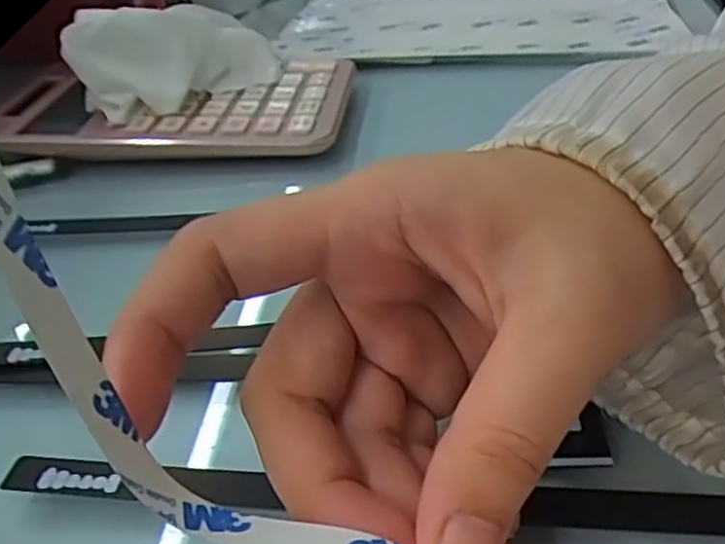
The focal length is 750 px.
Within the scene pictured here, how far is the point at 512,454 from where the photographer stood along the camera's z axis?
5.54 inches

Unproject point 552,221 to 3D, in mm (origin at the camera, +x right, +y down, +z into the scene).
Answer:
(39, -10, 154)

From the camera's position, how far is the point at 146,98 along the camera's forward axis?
359 millimetres

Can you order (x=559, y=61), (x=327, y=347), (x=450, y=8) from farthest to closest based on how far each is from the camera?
(x=450, y=8)
(x=559, y=61)
(x=327, y=347)

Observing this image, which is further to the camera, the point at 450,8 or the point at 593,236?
the point at 450,8

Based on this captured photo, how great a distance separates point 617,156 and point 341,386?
0.255ft

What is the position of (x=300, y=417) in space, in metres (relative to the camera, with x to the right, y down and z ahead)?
(-0.013, 0.031, 0.161)

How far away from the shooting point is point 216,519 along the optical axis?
0.14 meters

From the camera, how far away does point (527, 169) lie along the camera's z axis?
16.3cm

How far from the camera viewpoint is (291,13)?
0.52 meters

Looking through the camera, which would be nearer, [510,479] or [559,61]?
[510,479]

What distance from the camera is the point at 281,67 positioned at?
39.9 centimetres

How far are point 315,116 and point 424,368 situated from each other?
0.648ft

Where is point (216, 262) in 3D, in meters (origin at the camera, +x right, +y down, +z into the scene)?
(-0.030, -0.002, 0.153)

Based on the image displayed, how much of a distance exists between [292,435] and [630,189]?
86 mm

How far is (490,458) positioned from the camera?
141 mm

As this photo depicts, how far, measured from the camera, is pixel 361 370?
178mm

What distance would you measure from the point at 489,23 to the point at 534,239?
0.35 meters

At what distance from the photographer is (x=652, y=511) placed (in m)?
0.17

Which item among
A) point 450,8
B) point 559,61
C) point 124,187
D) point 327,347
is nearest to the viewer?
point 327,347

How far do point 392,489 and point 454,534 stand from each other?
0.075ft

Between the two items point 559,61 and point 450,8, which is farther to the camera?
point 450,8

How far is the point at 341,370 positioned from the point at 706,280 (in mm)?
78
